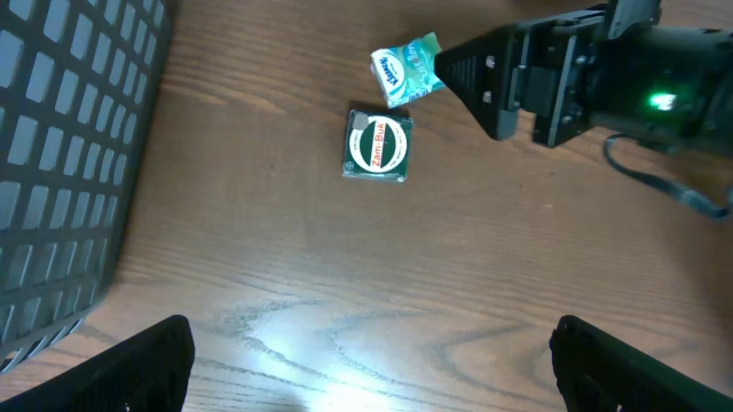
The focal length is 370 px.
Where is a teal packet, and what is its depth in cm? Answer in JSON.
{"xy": [403, 64], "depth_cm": 35.7}
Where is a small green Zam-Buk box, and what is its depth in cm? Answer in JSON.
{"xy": [378, 132], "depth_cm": 36.3}
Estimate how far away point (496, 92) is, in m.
0.219
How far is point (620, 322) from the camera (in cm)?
39.8
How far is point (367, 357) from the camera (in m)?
0.371
